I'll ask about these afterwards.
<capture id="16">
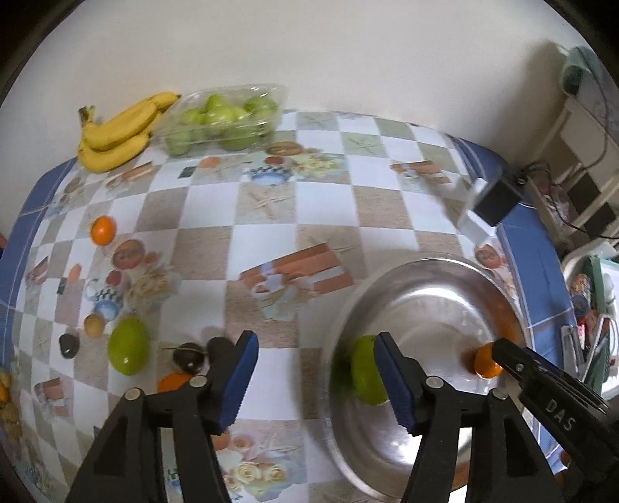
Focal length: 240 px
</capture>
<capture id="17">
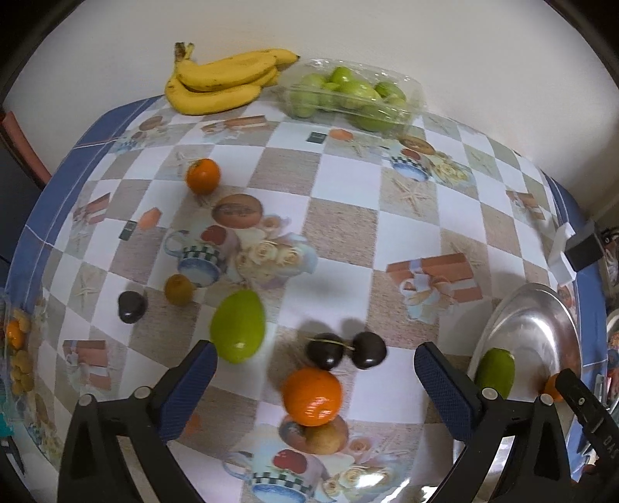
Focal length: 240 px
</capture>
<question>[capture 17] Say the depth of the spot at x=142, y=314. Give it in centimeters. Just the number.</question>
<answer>16.6</answer>
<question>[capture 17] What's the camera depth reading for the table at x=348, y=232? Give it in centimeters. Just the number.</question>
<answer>20.9</answer>
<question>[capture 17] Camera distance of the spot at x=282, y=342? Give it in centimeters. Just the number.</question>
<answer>17.4</answer>
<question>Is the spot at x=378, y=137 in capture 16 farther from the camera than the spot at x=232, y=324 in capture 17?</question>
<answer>yes</answer>
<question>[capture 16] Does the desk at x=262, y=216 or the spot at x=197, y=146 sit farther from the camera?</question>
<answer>spot at x=197, y=146</answer>
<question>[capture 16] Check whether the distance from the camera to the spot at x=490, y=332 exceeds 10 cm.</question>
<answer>yes</answer>
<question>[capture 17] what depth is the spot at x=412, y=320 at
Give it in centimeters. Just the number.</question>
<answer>18.2</answer>
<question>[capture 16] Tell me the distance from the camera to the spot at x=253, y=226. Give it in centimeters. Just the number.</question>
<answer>23.7</answer>
